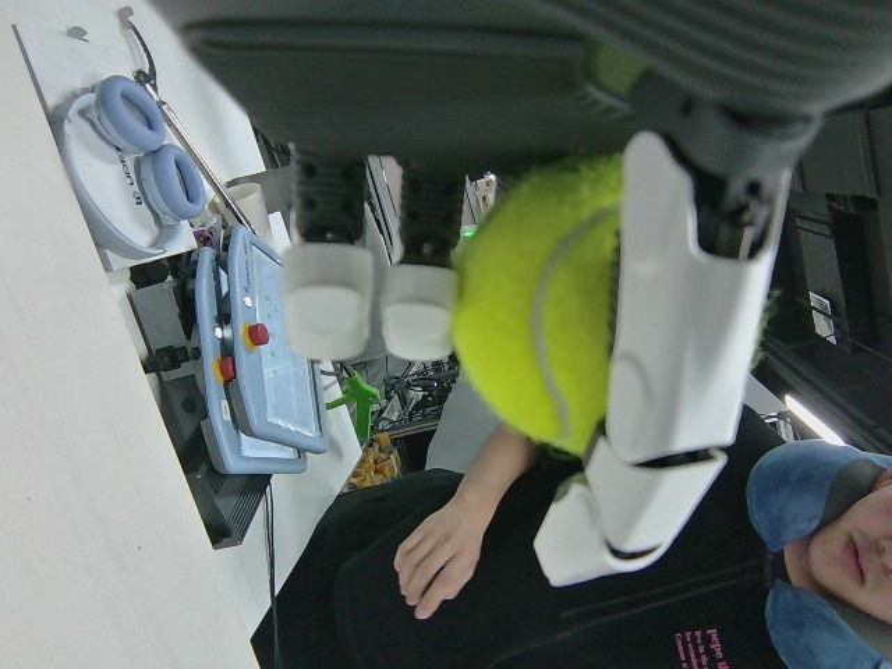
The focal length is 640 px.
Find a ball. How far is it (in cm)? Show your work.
Position in the image: (544, 314)
Opposite edges: (526, 433), (543, 168)
Size in pixels = sqrt((543 - 526)^2 + (433 - 168)^2) = 266 px
Actual size: about 5.2 cm
Distance = focal length * actual size / size in pixels = 640 * 5.2 / 266 = 12.5 cm
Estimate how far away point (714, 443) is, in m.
0.09
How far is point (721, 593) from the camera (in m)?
0.85
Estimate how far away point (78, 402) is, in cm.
58.0
